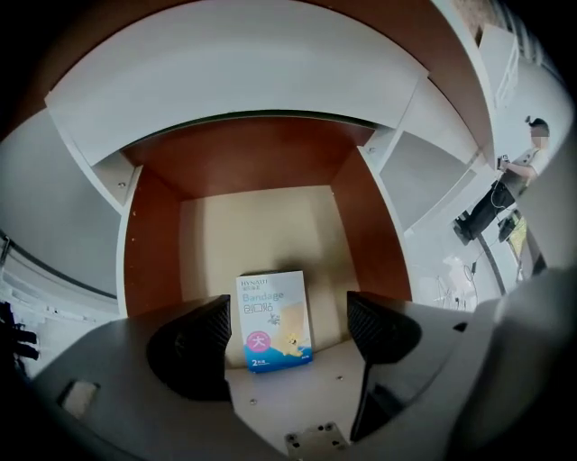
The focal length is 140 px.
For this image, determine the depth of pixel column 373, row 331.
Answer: Around 50 mm
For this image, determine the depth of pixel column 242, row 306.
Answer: Around 155 mm
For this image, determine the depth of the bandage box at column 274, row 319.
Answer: Around 157 mm
